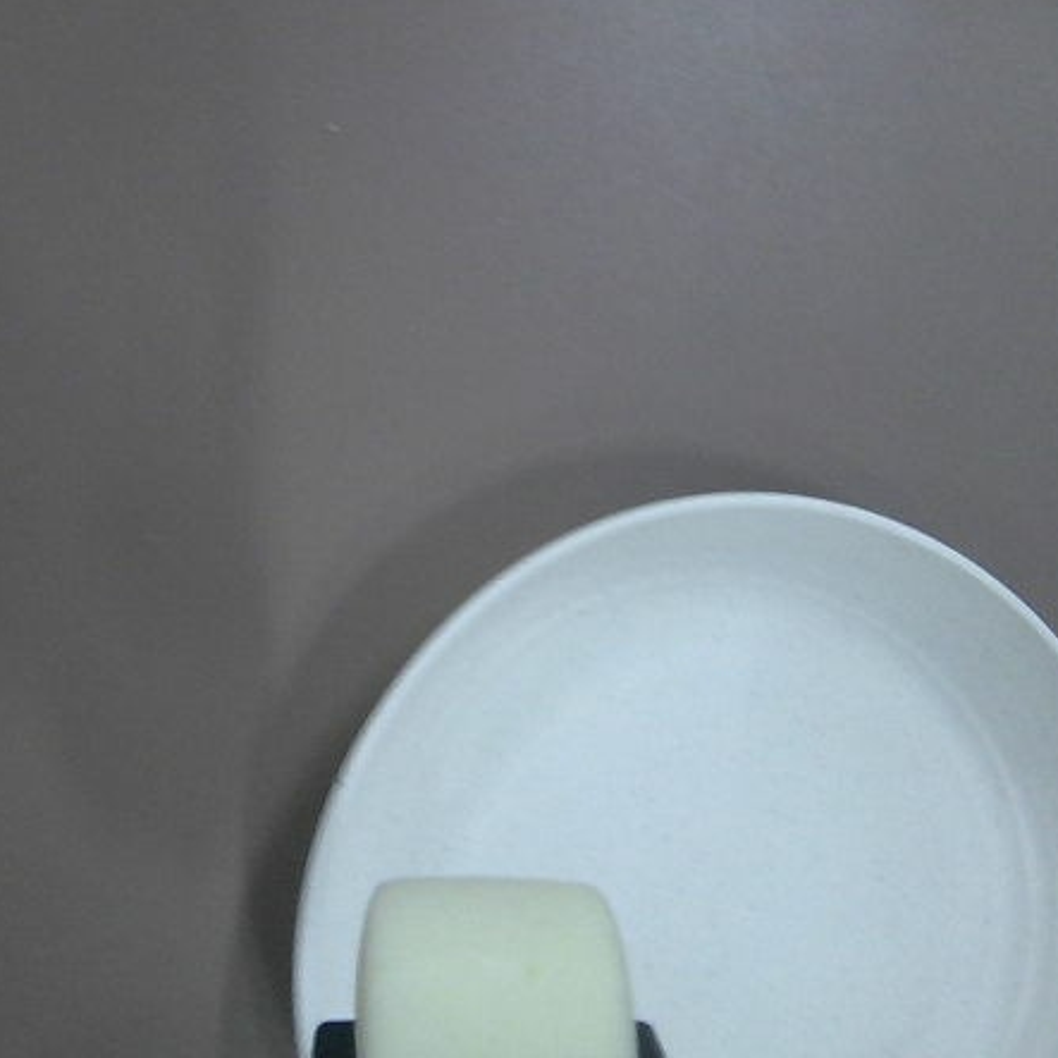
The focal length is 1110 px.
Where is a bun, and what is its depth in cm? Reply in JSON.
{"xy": [497, 961], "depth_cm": 13.6}
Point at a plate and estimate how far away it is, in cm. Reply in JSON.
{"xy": [791, 748], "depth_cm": 26.8}
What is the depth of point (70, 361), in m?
0.258
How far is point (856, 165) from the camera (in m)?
0.291
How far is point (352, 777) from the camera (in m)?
0.227
